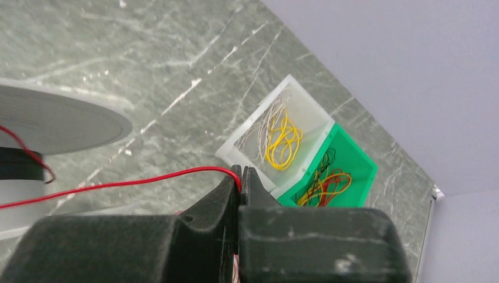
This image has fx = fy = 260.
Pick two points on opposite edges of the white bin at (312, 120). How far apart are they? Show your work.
Real size ≈ 12.1 cm
Edges: (252, 113), (308, 166)
Size in the image = √((308 − 252)² + (166 − 113)²) = 77 px
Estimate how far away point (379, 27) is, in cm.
50.2
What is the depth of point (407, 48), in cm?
50.0
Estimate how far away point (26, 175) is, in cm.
15.7
